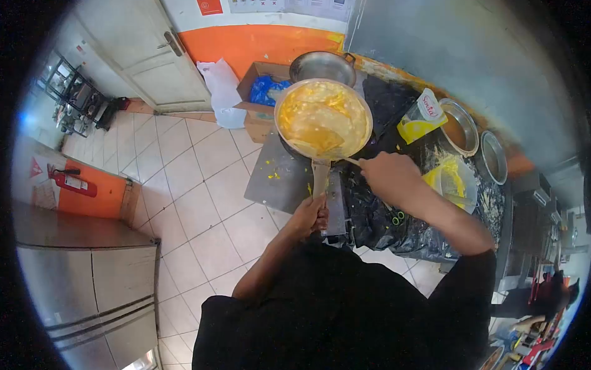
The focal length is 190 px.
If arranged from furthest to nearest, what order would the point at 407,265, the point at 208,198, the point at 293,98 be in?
the point at 208,198
the point at 407,265
the point at 293,98

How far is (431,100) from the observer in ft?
1.720

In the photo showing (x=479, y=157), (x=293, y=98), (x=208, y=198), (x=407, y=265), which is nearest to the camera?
(x=293, y=98)

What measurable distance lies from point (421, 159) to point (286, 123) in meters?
0.614

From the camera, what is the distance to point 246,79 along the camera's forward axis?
1.031 m

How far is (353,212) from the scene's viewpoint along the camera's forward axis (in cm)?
69.2

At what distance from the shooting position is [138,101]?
1.488m

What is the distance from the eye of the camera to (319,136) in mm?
562

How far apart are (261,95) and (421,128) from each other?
956 millimetres

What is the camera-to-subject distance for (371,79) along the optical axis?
2.619 feet

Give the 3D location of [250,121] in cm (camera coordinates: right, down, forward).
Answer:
(-32.8, -45.4, 131.3)

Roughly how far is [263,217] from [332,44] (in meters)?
1.303

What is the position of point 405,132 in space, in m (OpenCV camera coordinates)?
(0.470, -0.230, 0.714)

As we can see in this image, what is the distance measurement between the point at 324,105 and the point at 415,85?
63.0 cm

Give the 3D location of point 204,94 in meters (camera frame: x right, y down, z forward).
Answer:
(-0.714, -0.707, 1.256)

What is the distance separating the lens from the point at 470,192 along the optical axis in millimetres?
457

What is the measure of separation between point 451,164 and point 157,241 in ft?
6.592

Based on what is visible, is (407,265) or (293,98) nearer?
(293,98)

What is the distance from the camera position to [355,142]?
559 mm

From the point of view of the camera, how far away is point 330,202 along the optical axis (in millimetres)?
646

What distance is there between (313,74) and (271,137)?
0.350m

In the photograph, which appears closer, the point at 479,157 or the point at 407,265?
the point at 479,157
